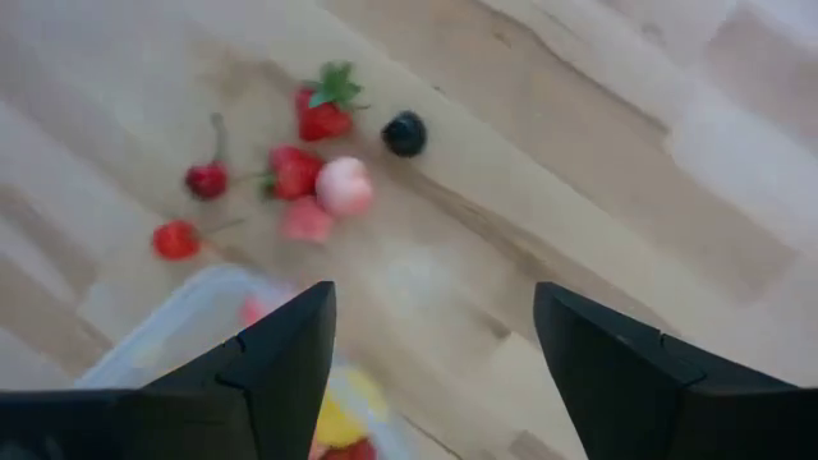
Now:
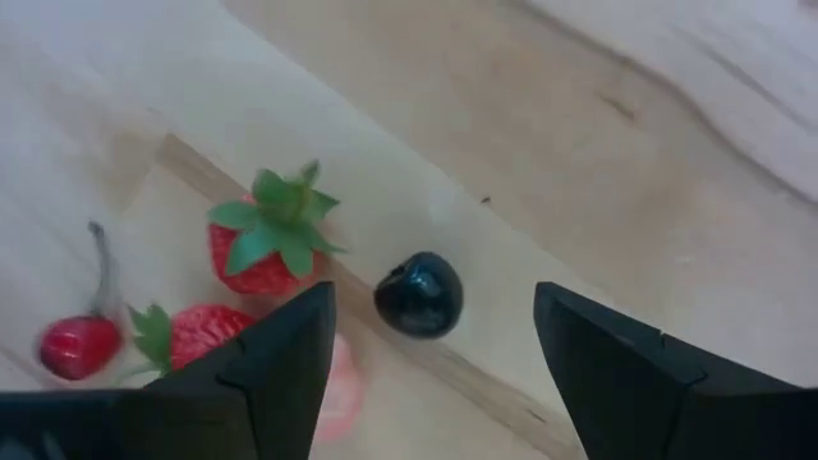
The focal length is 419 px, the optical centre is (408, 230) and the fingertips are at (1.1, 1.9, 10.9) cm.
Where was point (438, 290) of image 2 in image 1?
[414, 130]
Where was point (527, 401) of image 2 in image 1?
[463, 201]
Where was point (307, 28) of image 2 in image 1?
out of view
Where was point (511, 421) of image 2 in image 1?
[456, 213]
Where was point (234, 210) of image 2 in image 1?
[309, 84]
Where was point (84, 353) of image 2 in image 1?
[211, 183]
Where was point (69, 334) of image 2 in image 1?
[200, 174]
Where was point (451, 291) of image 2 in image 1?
[421, 127]
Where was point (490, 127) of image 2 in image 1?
[439, 48]
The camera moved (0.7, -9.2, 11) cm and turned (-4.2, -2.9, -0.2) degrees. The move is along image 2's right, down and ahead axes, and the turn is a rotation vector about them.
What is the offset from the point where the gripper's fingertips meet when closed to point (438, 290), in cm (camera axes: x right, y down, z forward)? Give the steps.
In image 1: (414, 130)
Lens distortion: small
With the camera's turn undone = (414, 130) rotated by (4.2, 2.9, 0.2) degrees = (436, 97)
Disparity in y = 97 - 290 = -193 px
Pixels from centre = 97 - 230 = -133 px
Depth = (focal length * move down - pixels from centre * move ahead) / disparity = (419 * (-9.2) - (-133) * 11) / (-193) = (-3854.8 - (-1463)) / (-193) = -2391.8 / (-193) = 12.4 cm
Right of the camera = (x - centre x) * depth / focal length = (438 - 408) * 12.4 / 419 = 0.9 cm
Down from the camera = (y - centre y) * depth / focal length = (290 - 230) * 12.4 / 419 = 1.8 cm
From the fingertips = (right, down, depth) - fingertips = (0.9, 1.8, 12.4) - (1.1, 1.9, 10.9) = (-0.2, -0.1, 1.5) cm
Between the fingers? maybe
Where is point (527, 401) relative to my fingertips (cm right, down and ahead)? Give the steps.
In image 1: (463, 201)
Lens distortion: small
With the camera's turn undone = (463, 201) rotated by (4.2, 2.9, 0.2) degrees = (485, 170)
Disparity in y = 170 - 401 = -231 px
Pixels from centre = 170 - 230 = -60 px
Depth = (focal length * move down - pixels from centre * move ahead) / disparity = (419 * (-9.2) - (-60) * 11) / (-231) = (-3854.8 - (-660)) / (-231) = -3194.8 / (-231) = 13.8 cm
Right of the camera = (x - centre x) * depth / focal length = (527 - 408) * 13.8 / 419 = 3.9 cm
Down from the camera = (y - centre y) * depth / focal length = (401 - 230) * 13.8 / 419 = 5.6 cm
From the fingertips = (right, down, depth) - fingertips = (3.9, 5.6, 13.8) - (1.1, 1.9, 10.9) = (2.8, 3.7, 2.9) cm
Between the fingers? no
